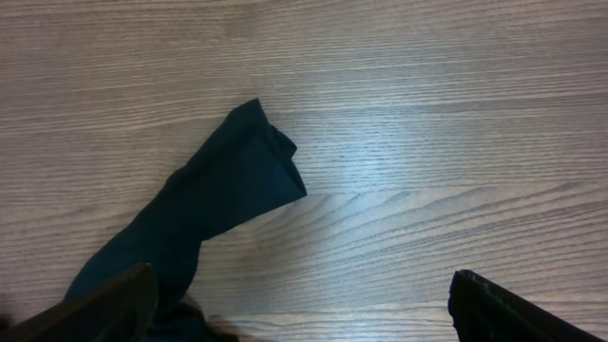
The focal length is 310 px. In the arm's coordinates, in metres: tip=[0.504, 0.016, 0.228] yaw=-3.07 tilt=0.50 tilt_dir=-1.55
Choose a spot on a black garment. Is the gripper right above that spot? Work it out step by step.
Black garment: at (237, 180)
Where the gripper would land: (297, 212)
Error right in the image: about -0.054 m
Error up in the image: about 0.032 m
Image right, in the arm's axes = (cos(yaw), sin(yaw)) = (cos(-3.07), sin(-3.07)) = (-0.997, -0.072)
Image up, in the arm's axes = (-sin(yaw), cos(yaw)) = (0.072, -0.997)
Move = error right * image right + error up * image up = -0.054 * (-0.997, -0.072) + 0.032 * (0.072, -0.997) = (0.056, -0.028) m
New position = tip + move = (0.504, 0.016) + (0.056, -0.028) = (0.560, -0.012) m
Distance to move = sqrt(0.056^2 + (-0.028)^2) = 0.063 m
Lined up (within 0.02 m)? 0.063 >= 0.02, so no
